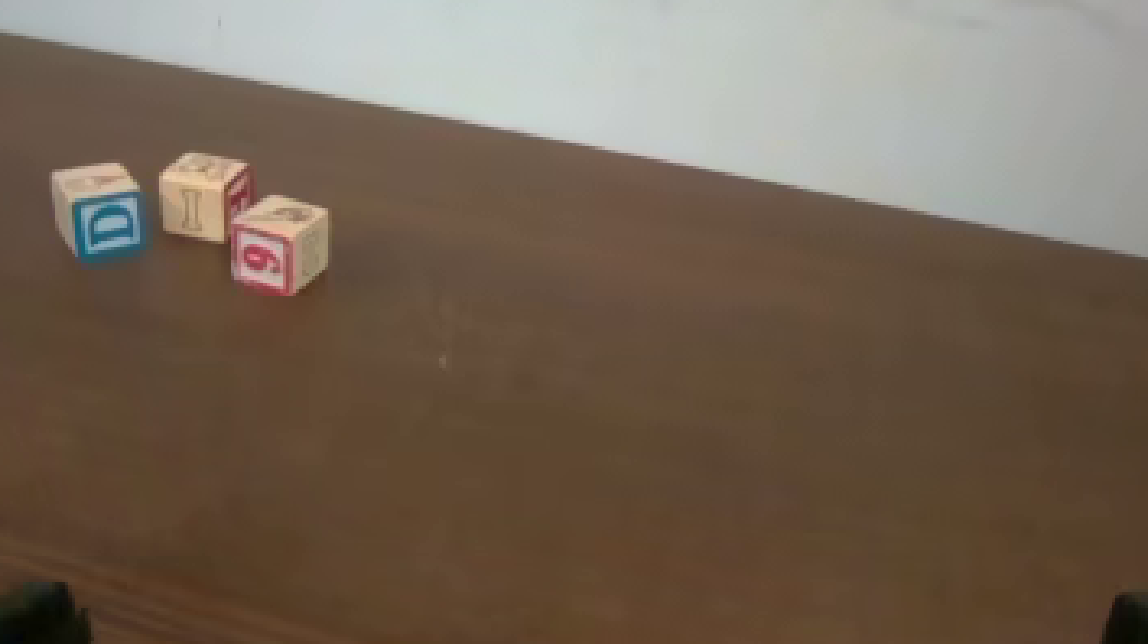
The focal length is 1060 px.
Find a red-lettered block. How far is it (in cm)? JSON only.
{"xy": [281, 229], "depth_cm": 44.7}
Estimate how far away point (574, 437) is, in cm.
40.0
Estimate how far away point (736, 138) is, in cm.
62.8
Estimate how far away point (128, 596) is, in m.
0.307
